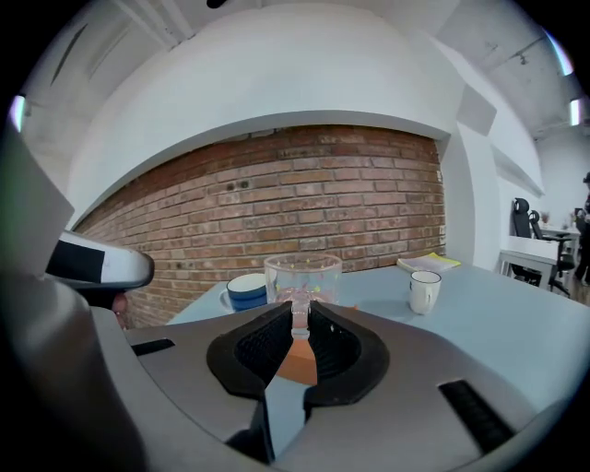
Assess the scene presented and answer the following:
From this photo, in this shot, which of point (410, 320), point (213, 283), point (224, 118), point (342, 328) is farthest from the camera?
point (213, 283)

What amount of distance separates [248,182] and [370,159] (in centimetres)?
55.7

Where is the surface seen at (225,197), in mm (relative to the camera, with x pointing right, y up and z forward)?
(-344, 175, 577)

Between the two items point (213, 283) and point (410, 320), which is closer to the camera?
point (410, 320)

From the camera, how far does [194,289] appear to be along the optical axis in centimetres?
62.4

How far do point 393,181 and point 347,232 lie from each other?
33.7 centimetres

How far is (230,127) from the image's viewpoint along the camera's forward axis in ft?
1.437

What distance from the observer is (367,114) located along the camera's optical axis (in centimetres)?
41.8

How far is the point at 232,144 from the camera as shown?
54.9 centimetres

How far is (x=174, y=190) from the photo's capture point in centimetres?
57.3

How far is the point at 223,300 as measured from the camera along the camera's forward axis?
0.233 m

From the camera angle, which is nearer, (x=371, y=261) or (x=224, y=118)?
(x=224, y=118)

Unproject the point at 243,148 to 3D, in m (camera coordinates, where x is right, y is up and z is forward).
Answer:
(-0.262, 0.400, 0.552)

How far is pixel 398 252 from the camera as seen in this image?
59.5cm

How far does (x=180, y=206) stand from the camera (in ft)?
1.910

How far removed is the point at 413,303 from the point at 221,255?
73.7 cm

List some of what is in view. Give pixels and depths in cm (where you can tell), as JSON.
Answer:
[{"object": "blue mug", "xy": [247, 290], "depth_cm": 18.9}, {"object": "glass cup", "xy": [302, 275]}]

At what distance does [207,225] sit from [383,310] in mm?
759
